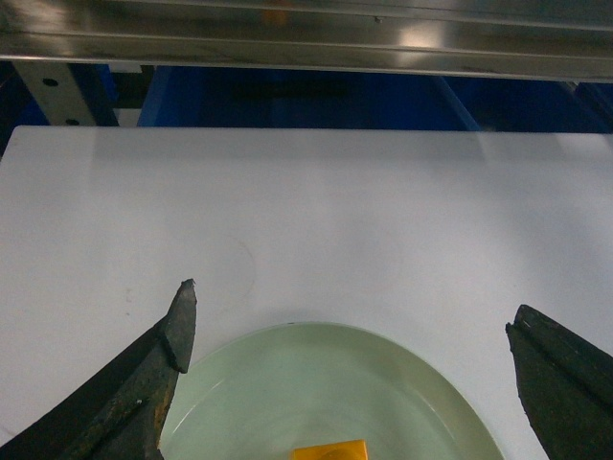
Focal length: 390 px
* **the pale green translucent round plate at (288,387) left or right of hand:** left
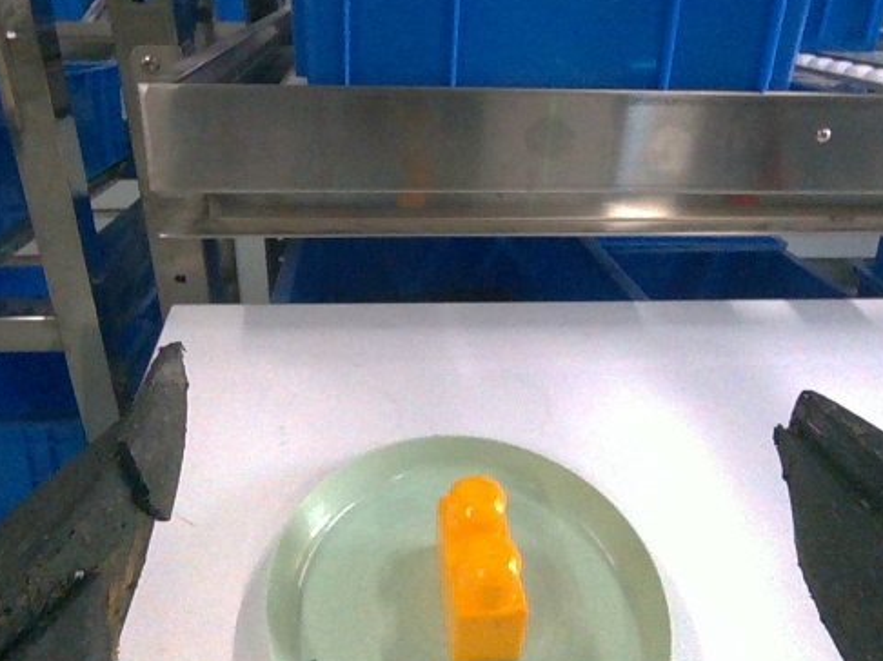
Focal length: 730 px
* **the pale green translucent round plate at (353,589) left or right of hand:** left
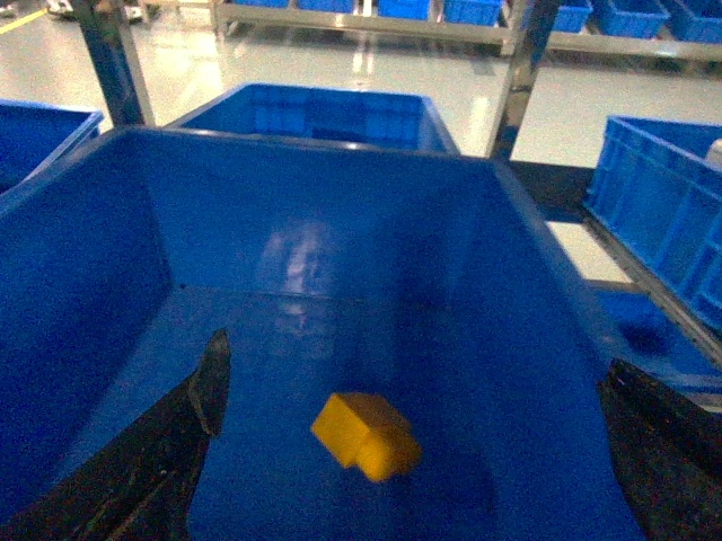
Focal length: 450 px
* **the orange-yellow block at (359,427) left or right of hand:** left
